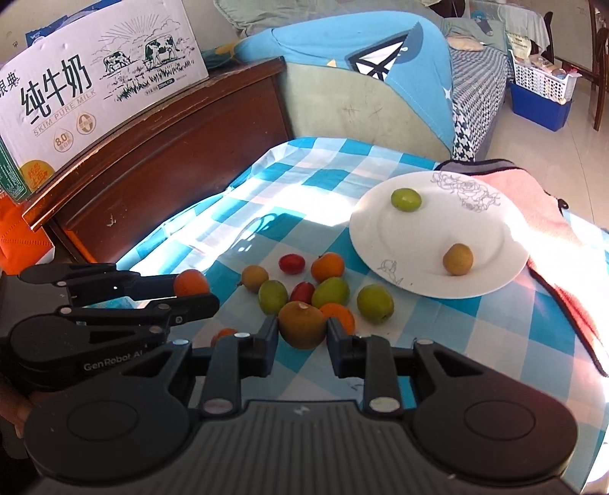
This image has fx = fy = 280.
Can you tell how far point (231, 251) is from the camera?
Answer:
Point (231, 251) sits about 34.0 cm away.
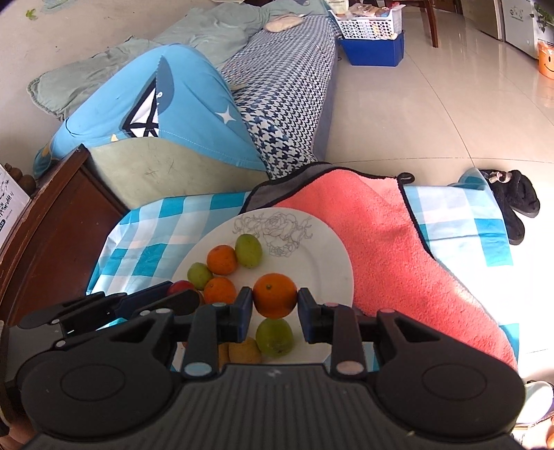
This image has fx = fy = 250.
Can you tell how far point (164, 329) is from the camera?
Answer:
Point (164, 329) sits about 7.6 cm away.
